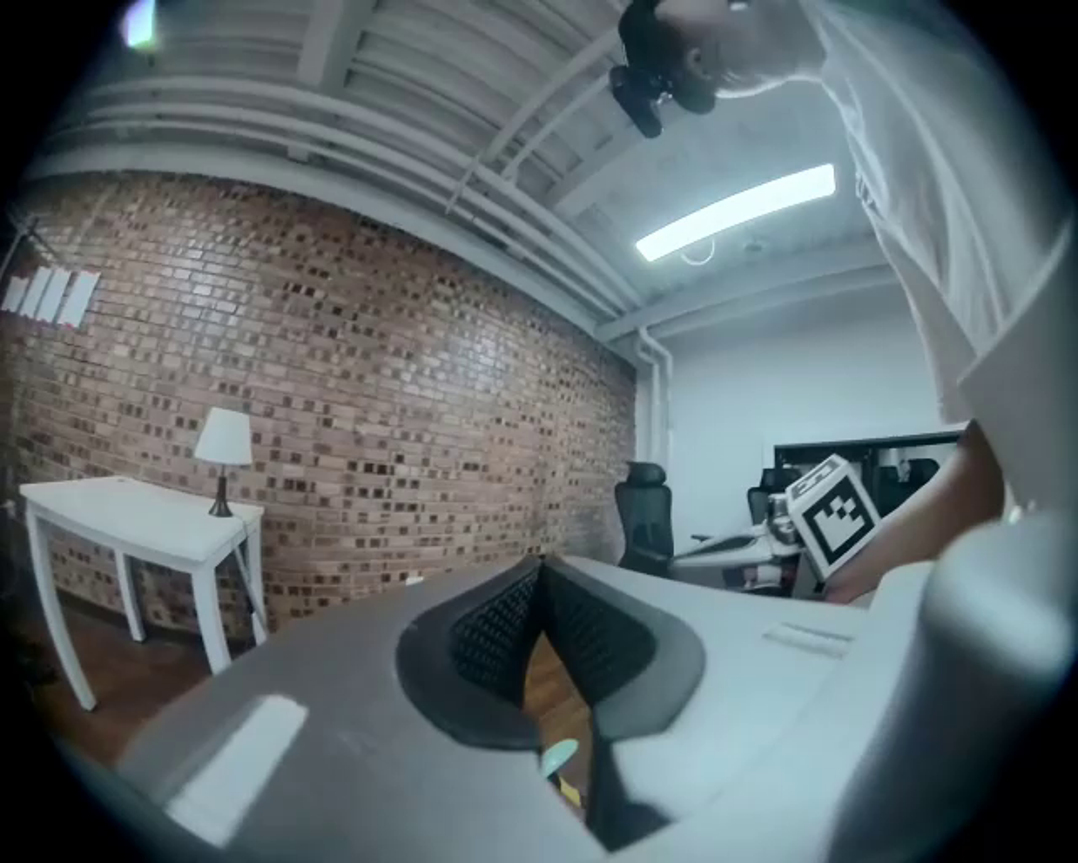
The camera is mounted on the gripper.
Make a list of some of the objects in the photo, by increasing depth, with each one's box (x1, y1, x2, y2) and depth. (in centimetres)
- black office chair: [746, 487, 771, 526]; 152.4 cm
- black office chair: [615, 462, 674, 578]; 163.8 cm

